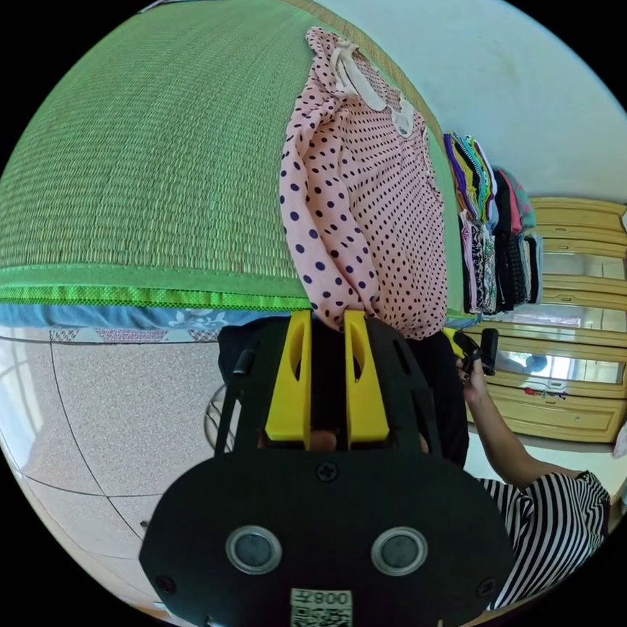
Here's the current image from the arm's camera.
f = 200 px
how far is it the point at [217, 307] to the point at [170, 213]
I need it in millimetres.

approx 84 millimetres

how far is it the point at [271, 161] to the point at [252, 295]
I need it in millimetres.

approx 142 millimetres

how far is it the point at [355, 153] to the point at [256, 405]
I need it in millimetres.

approx 331 millimetres

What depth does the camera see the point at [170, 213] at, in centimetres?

I'd estimate 12.2 centimetres.

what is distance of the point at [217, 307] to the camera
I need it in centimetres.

About 15.2 centimetres.

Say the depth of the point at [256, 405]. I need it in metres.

Looks like 0.070 metres.

